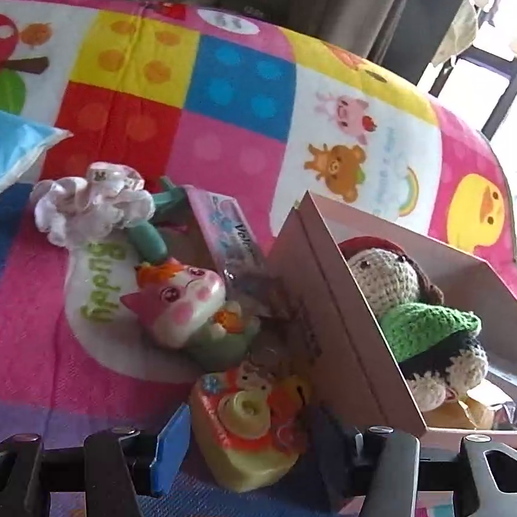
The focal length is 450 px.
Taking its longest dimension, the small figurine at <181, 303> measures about 7 cm.
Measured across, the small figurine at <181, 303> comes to 5 cm.
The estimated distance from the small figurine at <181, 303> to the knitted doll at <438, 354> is 13 cm.
